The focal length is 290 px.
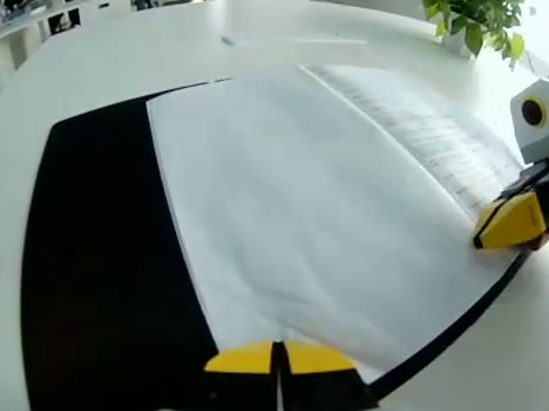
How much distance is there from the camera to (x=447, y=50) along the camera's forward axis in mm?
663

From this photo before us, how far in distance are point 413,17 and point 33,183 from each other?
3.011 m

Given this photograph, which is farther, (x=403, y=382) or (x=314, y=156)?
(x=314, y=156)

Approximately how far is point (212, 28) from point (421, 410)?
0.632 m

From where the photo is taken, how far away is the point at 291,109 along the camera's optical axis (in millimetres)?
255

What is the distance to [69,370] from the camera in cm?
9.8

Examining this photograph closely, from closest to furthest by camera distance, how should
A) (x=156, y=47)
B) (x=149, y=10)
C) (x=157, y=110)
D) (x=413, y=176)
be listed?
(x=413, y=176) → (x=157, y=110) → (x=156, y=47) → (x=149, y=10)

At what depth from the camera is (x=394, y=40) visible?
580mm

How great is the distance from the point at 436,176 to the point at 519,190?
0.238 ft

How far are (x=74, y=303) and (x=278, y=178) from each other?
0.488ft

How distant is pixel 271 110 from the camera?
0.833 feet

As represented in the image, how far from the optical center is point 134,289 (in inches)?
5.28

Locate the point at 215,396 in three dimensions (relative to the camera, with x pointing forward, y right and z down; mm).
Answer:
(67, -17, 53)

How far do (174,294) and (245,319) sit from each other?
0.126 ft

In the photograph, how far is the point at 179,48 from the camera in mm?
394

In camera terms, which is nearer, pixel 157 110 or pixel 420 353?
pixel 420 353

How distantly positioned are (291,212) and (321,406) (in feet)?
0.401

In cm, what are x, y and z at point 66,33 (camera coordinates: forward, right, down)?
(59.2, -62.9, -52.0)

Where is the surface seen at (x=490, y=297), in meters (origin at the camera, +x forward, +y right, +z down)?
(0.141, 0.137, 0.059)

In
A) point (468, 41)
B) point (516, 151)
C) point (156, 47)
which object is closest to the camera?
point (516, 151)

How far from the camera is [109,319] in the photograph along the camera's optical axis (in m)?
0.120

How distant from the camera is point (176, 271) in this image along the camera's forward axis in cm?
14.4

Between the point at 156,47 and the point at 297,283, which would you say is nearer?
the point at 297,283
